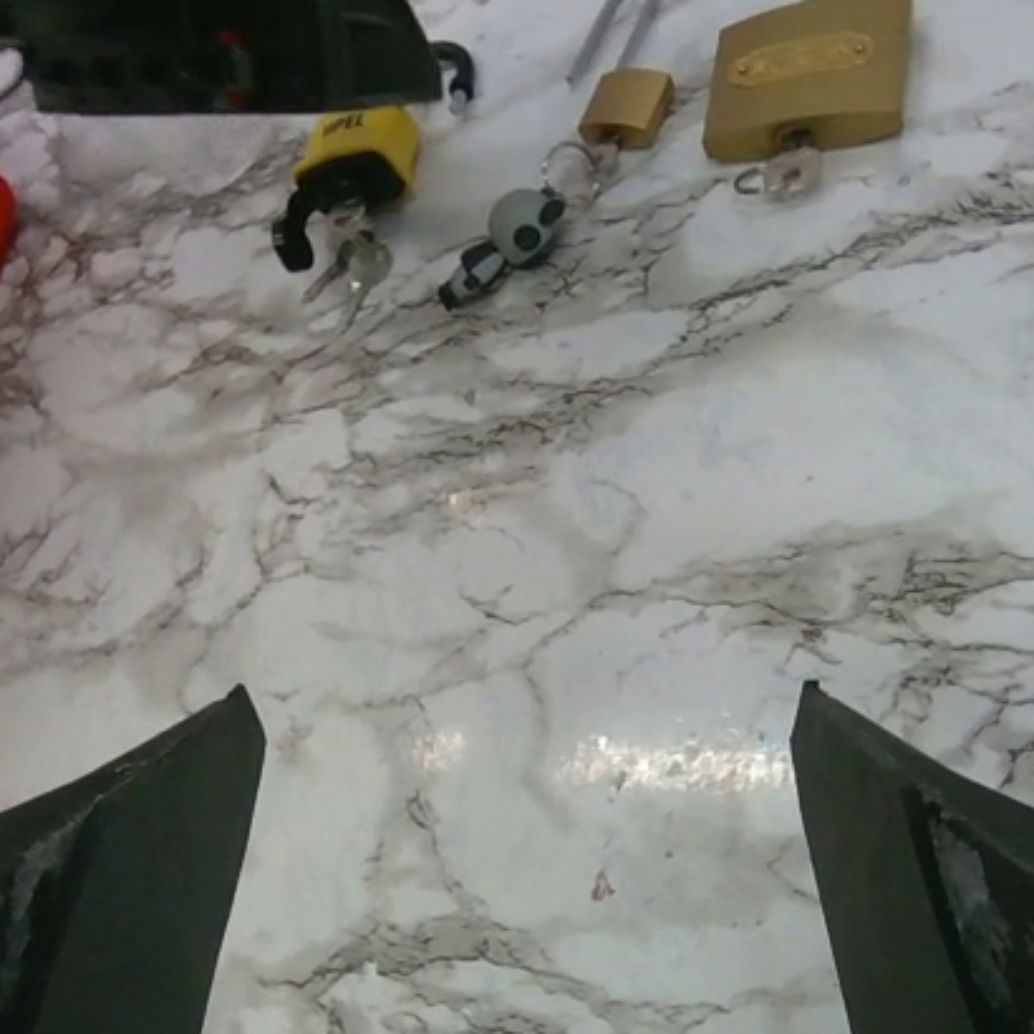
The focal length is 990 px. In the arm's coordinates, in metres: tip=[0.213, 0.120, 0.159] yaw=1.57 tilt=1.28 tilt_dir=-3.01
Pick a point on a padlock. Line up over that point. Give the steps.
Padlock: at (813, 74)
Where the gripper would land: (769, 845)
Offset right in the picture ~ 0.044 m
Offset up in the picture ~ 0.245 m
Picture right, in the arm's axes = (cos(yaw), sin(yaw)) = (cos(1.57), sin(1.57)) = (0.001, 1.000)
Picture up, in the arm's axes = (-sin(yaw), cos(yaw)) = (-1.000, 0.001)
Move = offset right * picture right + offset up * picture up = 0.044 * (0.001, 1.000) + 0.245 * (-1.000, 0.001) = (-0.245, 0.044) m
Goal = tip + move = (0.213, 0.120) + (-0.245, 0.044) = (-0.032, 0.164) m
Length of the move = sqrt((-0.245)**2 + 0.044**2) = 0.249 m
Lined up to begin with (within 0.02 m)? 0.249 >= 0.02, so no
